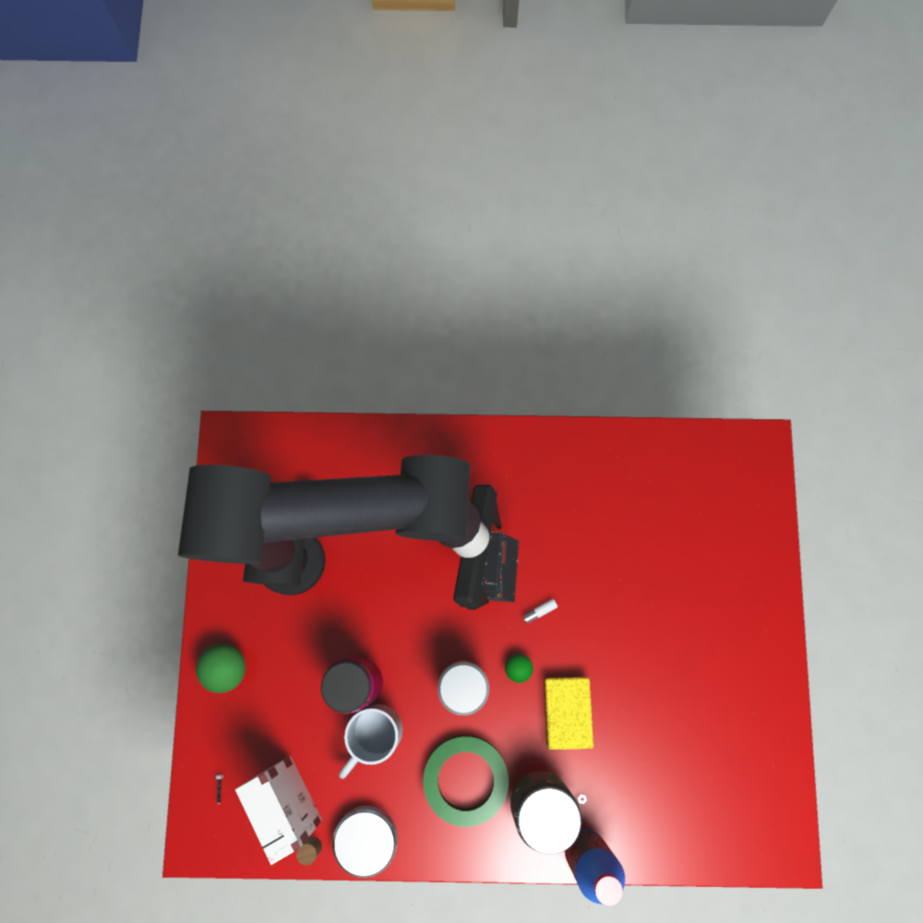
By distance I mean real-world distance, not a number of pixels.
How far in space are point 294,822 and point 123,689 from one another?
3.491 ft

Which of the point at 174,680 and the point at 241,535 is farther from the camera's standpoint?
the point at 174,680

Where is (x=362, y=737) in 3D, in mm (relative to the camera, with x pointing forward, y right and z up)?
(1182, -138, -384)

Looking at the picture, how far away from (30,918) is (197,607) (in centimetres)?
112.7

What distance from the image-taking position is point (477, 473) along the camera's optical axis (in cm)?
126.5

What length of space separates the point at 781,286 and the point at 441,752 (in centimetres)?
153.2

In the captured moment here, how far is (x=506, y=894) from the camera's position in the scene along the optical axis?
1.84m

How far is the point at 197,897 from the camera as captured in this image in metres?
1.84

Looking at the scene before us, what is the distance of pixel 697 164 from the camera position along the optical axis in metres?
2.21

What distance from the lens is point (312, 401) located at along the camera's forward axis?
2076mm

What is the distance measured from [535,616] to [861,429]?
1248 mm

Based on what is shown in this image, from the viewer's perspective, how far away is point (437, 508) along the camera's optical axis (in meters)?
0.88

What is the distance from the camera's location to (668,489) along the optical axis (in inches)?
49.59

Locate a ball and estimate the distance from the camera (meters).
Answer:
(519, 668), 1.167 meters

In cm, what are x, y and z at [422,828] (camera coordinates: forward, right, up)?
(116.1, -5.3, -50.0)

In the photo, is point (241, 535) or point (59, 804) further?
point (59, 804)

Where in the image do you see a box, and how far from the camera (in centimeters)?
(500,568), 105.2 centimeters

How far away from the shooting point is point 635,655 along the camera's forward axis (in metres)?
1.21

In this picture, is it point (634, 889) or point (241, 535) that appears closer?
point (241, 535)
